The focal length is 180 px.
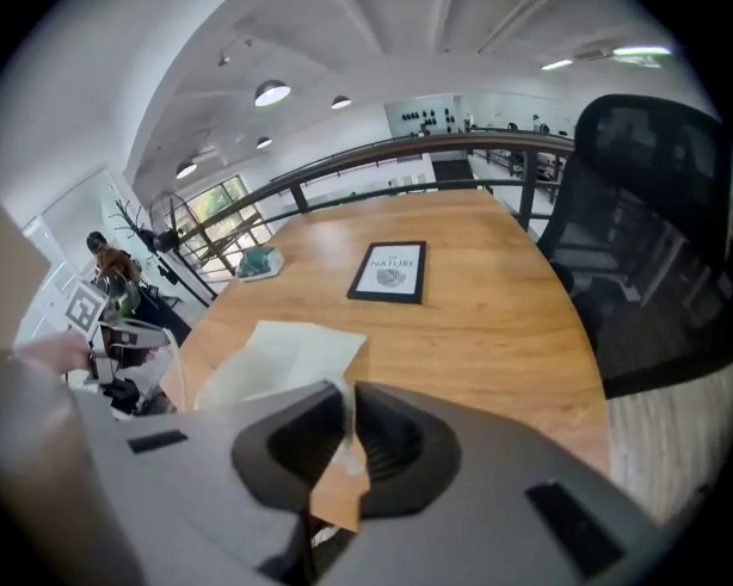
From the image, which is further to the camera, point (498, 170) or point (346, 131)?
point (346, 131)

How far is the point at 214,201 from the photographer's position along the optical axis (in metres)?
4.30

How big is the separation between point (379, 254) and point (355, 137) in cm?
642.5

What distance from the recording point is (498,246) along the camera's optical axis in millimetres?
394

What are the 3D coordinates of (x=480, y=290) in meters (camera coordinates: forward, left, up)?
(0.320, -0.219, 0.005)

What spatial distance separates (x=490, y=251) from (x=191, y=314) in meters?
3.44

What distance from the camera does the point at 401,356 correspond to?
0.890 ft

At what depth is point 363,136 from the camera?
464.3cm

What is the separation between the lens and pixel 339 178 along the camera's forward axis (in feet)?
18.47

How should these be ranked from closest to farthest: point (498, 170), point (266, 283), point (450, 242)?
point (450, 242)
point (266, 283)
point (498, 170)

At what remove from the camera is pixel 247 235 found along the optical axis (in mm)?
5412

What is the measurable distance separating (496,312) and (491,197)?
572mm

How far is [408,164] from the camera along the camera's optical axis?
193.57 inches

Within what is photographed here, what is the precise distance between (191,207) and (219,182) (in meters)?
1.17

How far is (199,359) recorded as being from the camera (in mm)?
349

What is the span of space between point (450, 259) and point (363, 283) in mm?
209

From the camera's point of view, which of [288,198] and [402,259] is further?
[288,198]

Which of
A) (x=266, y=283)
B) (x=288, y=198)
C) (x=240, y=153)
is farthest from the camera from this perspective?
(x=288, y=198)

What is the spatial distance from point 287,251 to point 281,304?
0.30 meters

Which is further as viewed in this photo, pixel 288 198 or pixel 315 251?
pixel 288 198

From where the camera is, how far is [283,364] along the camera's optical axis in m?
0.28

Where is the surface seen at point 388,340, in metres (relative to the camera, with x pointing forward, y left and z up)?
(0.295, -0.037, -0.079)

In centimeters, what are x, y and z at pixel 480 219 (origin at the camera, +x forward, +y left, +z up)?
(49.6, -35.6, 22.8)
